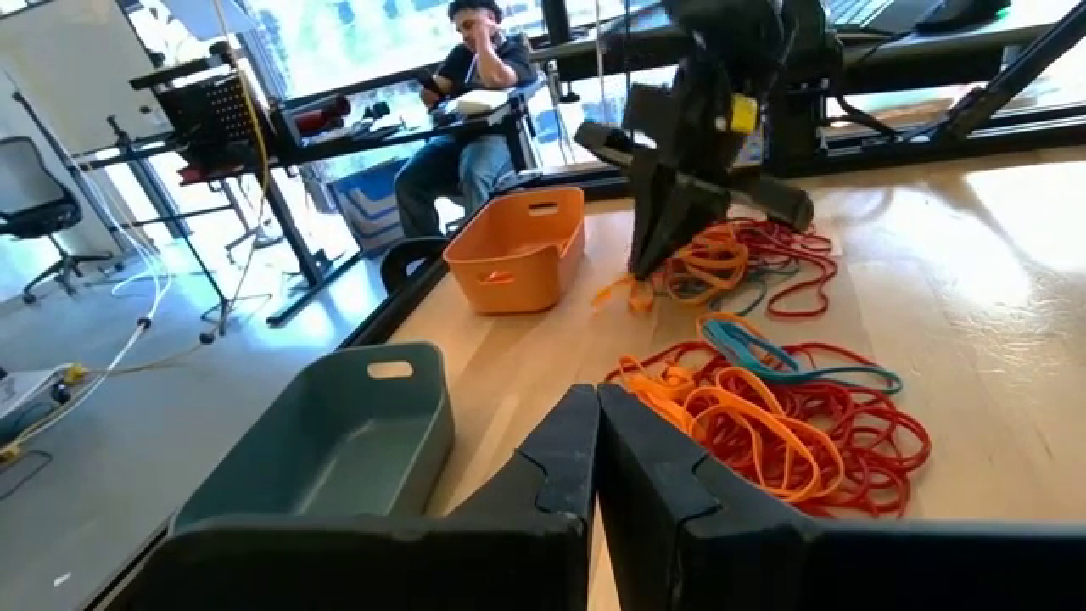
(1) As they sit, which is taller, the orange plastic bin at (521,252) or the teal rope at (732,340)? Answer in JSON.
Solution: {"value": "orange plastic bin"}
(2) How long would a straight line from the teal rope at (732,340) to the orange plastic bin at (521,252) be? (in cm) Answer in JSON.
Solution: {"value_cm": 28.7}
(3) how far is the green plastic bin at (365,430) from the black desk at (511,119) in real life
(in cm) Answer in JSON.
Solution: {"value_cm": 173.4}
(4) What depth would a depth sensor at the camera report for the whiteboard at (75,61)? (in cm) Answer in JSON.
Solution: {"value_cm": 309.4}
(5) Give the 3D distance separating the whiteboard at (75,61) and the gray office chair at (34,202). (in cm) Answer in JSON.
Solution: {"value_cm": 105.7}
